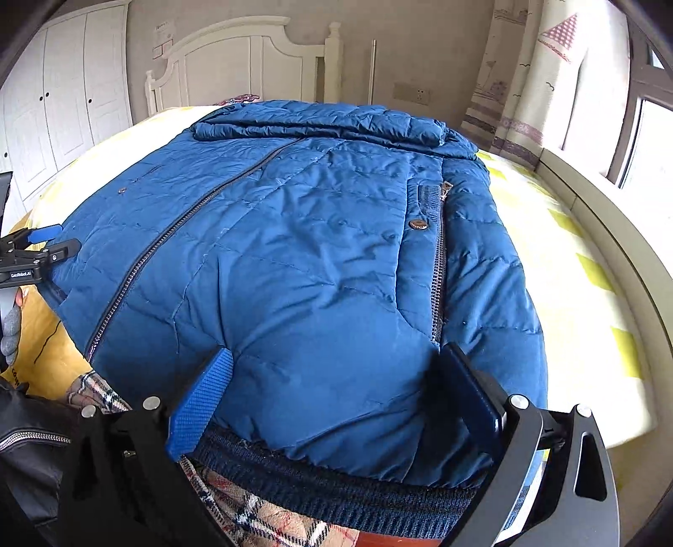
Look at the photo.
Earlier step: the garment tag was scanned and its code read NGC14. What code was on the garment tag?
NGC14
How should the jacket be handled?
Grip the fabric gently near an edge and keep the jaws clear of the zippers so nothing snags.
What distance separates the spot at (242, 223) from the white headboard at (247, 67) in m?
About 1.477 m
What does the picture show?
A blue quilted jacket lies on a bed with yellow and white checked bedding in a bedroom, with gripper jaws in front of it and another gripper at the left.
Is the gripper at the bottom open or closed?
It's open.
